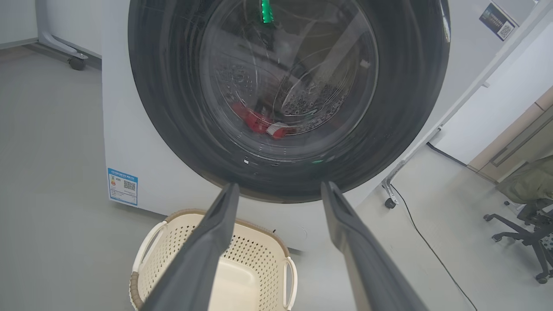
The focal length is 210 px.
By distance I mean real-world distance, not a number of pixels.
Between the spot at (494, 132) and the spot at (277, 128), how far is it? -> ~149.9 in
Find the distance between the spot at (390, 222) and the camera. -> ~45.1 in
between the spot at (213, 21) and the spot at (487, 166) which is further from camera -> The spot at (487, 166)
